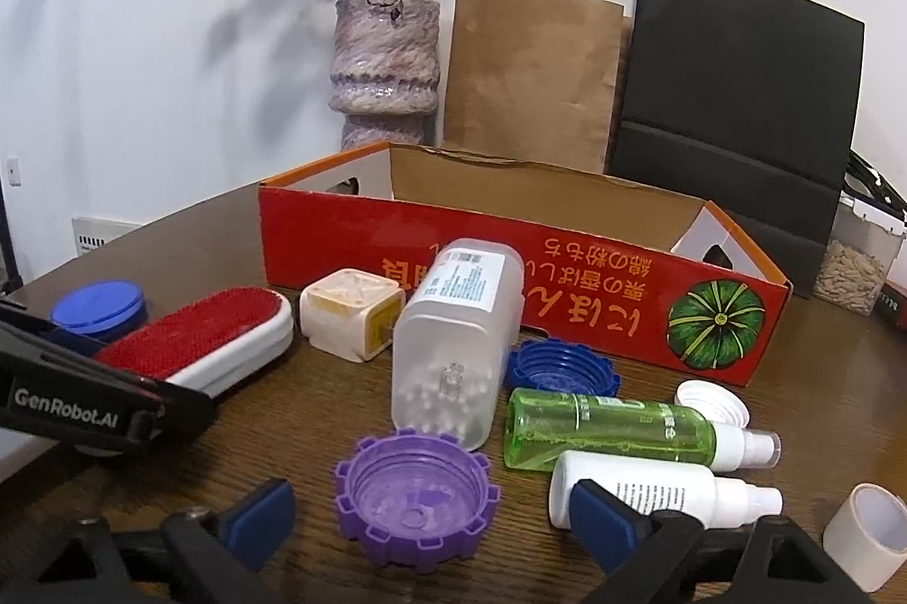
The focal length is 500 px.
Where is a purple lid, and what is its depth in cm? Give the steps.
Position in the image: (417, 499)
Opposite edges: (336, 487), (493, 513)
Size in the image = √((493 - 336)² + (513 - 487)²) = 159 px
True size ≈ 5.2 cm
Distance = focal length · true size / size in the image = 500 · 5.2 / 159 = 16.4 cm
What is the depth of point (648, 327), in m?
0.265
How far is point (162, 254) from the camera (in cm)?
37.2
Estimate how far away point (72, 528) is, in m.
0.071
